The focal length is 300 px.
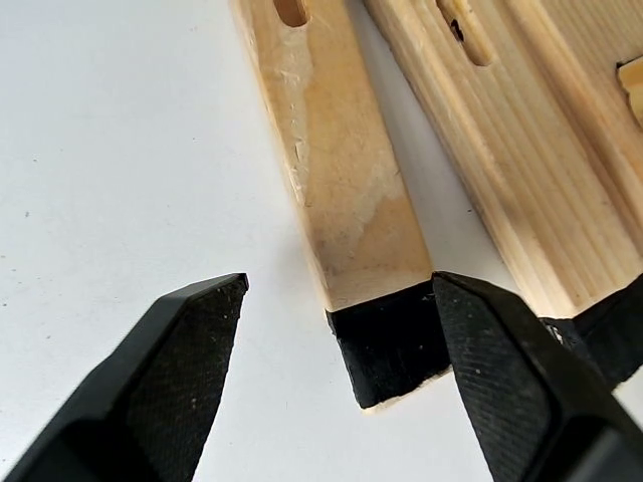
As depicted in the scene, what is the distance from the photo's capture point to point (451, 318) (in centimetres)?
8.6

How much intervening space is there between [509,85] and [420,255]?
3.02 inches

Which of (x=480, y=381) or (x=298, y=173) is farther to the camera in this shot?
(x=298, y=173)

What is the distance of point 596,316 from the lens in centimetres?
11.1

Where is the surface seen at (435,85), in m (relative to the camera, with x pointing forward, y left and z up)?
(0.118, -0.041, 0.068)

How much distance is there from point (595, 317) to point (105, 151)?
0.643 feet

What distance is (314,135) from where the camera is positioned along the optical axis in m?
0.108

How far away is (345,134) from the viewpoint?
0.108m

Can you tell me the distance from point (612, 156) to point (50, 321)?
22.4cm

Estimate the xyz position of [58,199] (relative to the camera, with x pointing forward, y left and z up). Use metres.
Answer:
(0.116, 0.104, 0.024)

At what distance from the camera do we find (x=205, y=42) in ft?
0.430

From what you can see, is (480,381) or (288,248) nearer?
(480,381)

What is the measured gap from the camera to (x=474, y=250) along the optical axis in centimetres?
13.7

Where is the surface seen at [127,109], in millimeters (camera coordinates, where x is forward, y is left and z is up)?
(123, 82, 61)

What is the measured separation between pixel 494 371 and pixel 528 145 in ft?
0.307

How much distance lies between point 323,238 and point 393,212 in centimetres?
2.7

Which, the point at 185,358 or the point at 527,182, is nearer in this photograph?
the point at 185,358

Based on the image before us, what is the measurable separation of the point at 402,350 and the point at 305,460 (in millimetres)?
56

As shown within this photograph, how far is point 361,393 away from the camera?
3.99 inches

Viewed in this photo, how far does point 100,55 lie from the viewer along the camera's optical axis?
4.90 inches

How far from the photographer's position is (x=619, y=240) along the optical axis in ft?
0.383
